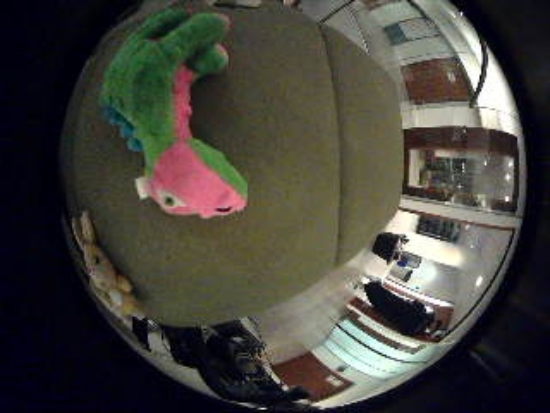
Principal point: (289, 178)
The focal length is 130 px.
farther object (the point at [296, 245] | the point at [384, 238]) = point at [384, 238]
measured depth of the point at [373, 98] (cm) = 32.6
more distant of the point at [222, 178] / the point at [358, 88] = point at [358, 88]
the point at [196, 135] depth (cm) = 12.5
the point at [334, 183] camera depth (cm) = 25.1
